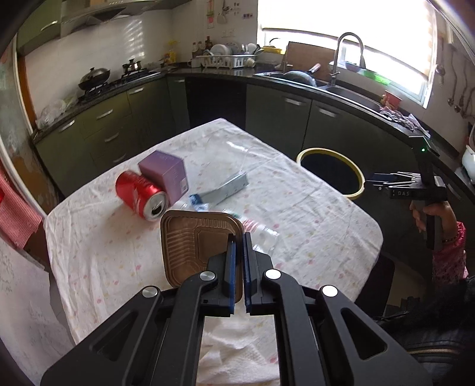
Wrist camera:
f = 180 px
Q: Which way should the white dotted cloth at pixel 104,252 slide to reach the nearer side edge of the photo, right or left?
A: left
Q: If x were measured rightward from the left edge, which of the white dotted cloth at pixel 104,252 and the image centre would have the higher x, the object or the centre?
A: the centre
